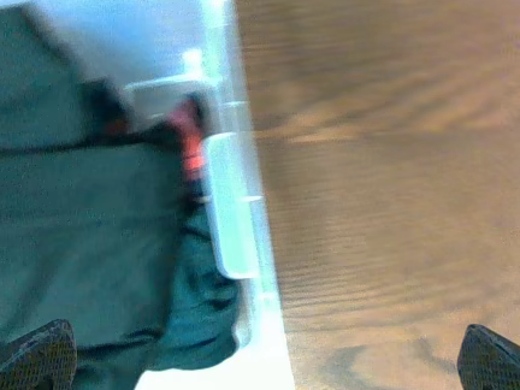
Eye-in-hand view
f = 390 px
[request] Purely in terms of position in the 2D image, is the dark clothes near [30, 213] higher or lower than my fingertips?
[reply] higher
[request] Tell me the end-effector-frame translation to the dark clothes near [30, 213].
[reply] 13.8cm to the left, then 2.4cm down, then 13.2cm forward
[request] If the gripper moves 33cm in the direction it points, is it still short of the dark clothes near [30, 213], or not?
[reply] no
